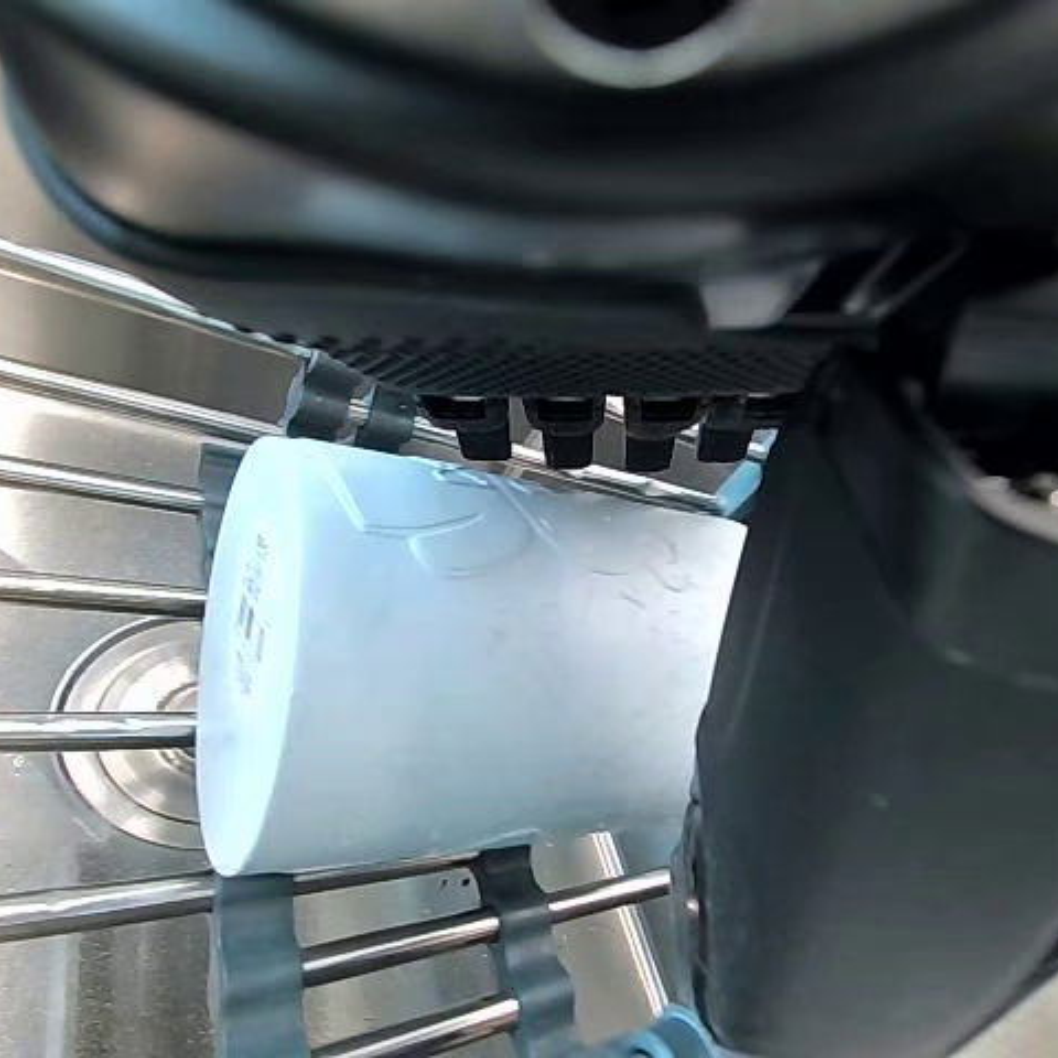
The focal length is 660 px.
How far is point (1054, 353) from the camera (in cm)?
4.5
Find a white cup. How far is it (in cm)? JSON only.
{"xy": [457, 660], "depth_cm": 9.3}
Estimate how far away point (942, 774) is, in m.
0.05
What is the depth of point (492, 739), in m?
0.10
